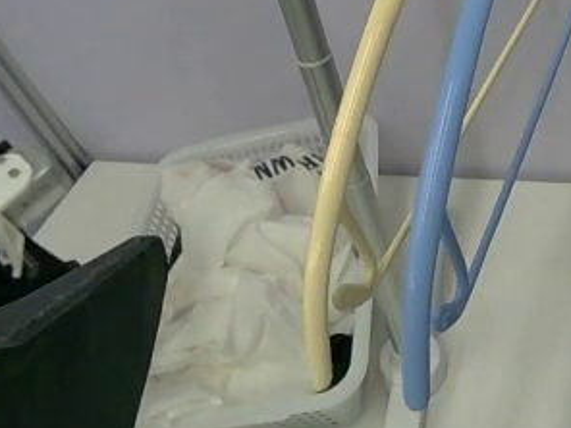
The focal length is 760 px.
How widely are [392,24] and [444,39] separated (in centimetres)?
43.2

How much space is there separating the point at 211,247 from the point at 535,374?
307 mm

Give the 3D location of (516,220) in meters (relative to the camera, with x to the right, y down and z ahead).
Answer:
(0.239, 0.007, 0.764)

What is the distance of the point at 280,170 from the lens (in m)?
0.75

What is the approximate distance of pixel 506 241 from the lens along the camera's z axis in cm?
75.1

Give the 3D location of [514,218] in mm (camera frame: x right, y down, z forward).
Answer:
(238, 5, 767)

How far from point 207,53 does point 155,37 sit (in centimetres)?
6.5

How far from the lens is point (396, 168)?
0.87m

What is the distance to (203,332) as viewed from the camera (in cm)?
64.9

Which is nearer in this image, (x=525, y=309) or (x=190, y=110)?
(x=525, y=309)

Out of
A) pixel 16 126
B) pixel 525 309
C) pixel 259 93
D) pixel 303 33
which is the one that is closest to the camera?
pixel 303 33

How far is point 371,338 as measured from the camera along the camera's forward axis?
629mm

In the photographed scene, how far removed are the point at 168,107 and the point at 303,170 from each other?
28.0 centimetres

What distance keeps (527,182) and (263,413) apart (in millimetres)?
383

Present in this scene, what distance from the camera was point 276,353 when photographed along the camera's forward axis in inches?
25.10

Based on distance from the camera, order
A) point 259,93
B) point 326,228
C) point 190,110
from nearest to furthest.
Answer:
point 326,228 < point 259,93 < point 190,110

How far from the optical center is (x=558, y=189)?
0.77 meters

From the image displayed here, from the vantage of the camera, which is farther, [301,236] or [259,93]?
[259,93]

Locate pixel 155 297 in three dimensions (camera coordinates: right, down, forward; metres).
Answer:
(-0.024, 0.016, 0.150)

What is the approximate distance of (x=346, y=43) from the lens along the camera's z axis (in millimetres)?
753

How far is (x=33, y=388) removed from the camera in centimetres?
10.1

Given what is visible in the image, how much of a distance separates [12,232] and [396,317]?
29.8 cm
